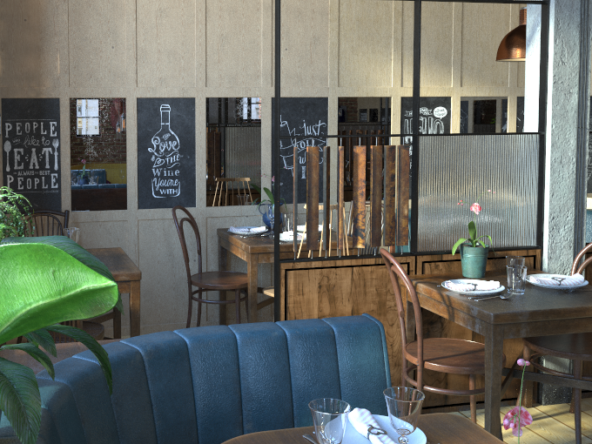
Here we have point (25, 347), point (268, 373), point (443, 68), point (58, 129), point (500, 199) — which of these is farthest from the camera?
point (443, 68)

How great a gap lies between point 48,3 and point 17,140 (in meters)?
0.92

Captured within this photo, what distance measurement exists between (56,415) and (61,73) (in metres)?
3.45

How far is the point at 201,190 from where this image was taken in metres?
5.33

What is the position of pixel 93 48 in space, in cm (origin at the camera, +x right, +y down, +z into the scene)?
(-135, -116, 494)

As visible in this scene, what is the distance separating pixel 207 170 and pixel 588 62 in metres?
2.46

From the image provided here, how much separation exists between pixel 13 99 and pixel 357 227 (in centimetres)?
247

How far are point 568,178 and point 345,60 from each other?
78.2 inches

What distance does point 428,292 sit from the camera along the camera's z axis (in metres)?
3.71

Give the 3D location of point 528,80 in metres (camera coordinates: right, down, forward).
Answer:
(1.22, -0.76, 4.24)

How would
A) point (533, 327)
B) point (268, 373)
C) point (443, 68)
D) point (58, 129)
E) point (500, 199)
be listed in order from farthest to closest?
point (443, 68) → point (58, 129) → point (500, 199) → point (533, 327) → point (268, 373)

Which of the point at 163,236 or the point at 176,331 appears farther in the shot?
the point at 163,236

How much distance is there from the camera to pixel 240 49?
17.4 ft

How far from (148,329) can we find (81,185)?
1.11 m

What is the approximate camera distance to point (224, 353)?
250 centimetres

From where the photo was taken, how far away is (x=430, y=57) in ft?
19.2

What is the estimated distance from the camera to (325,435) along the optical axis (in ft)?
6.04

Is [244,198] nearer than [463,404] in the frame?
No

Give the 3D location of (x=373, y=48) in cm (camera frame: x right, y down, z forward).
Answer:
(56, -127, 566)

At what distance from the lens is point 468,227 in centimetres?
389

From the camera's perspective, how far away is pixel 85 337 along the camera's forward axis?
5.64ft

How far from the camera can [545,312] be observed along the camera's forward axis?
11.0 feet

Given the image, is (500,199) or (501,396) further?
(500,199)
